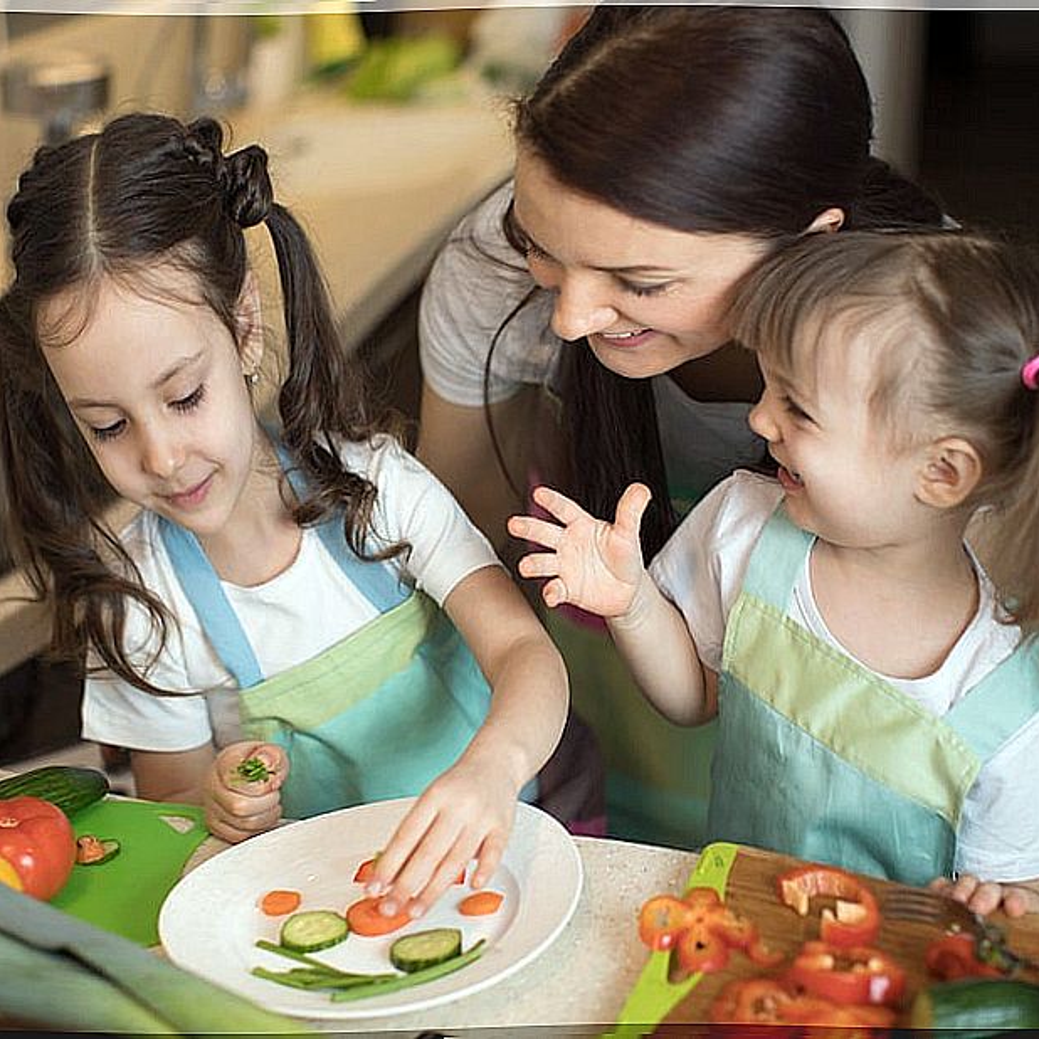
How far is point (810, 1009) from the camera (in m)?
0.690
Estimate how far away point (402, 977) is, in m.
0.726
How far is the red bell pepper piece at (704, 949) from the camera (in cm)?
73.6
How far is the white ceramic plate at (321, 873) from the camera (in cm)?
76.7
